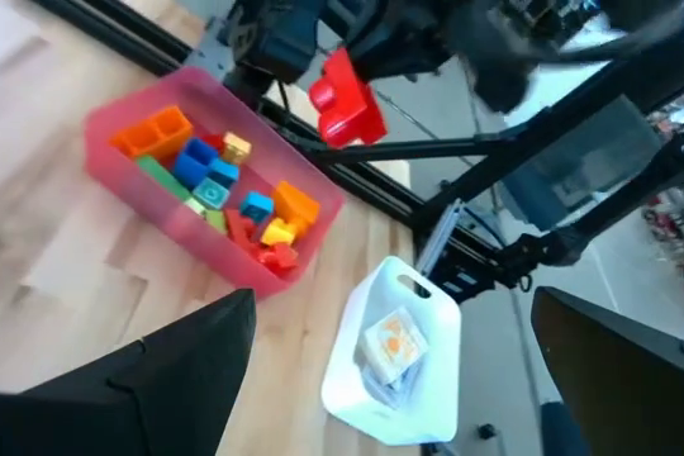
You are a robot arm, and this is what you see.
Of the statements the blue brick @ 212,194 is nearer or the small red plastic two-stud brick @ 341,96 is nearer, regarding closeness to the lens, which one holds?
the small red plastic two-stud brick is nearer
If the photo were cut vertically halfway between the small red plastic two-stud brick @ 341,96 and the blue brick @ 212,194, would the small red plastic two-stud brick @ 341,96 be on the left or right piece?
right
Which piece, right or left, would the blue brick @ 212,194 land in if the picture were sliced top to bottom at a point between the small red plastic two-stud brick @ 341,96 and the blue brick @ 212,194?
left
